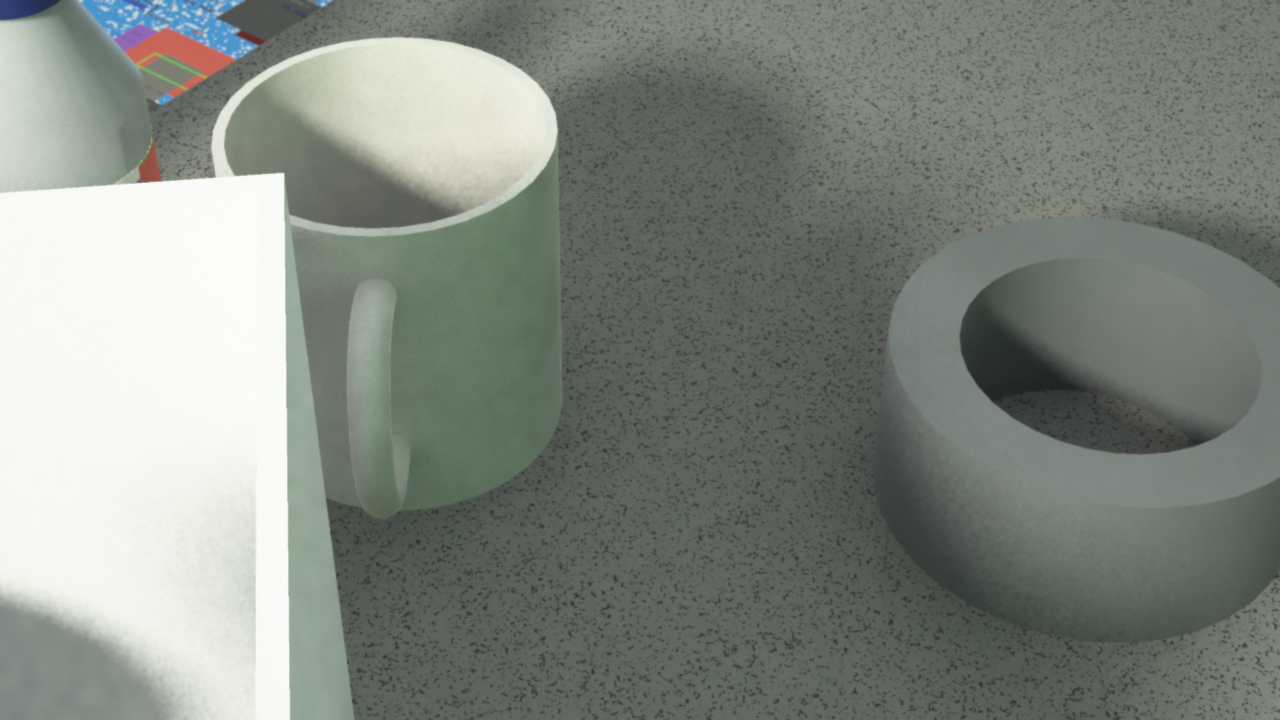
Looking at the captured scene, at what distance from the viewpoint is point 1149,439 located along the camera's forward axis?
0.561m

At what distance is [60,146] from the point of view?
0.485 meters

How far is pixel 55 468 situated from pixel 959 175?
1.143 feet

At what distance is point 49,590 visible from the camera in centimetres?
41.4

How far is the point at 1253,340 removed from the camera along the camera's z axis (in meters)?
0.520

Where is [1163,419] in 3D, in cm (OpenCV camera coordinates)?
(14.7, 1.7, 56.8)

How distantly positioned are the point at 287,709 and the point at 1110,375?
0.352 metres

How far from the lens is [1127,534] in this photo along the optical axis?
0.480 m

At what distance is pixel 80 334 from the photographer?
1.219 feet

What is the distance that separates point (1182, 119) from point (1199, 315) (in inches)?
6.24

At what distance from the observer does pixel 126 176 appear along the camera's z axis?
50.3cm

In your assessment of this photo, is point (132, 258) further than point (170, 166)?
No

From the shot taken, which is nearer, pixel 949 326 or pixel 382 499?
pixel 382 499

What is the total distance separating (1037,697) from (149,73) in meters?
1.547

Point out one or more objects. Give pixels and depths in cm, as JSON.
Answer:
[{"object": "mug", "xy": [419, 281], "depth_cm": 48.8}]

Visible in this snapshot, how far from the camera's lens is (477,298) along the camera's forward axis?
499 millimetres

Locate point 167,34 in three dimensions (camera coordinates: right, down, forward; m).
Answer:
(-0.454, -0.312, 1.945)

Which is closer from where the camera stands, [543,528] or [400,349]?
[400,349]
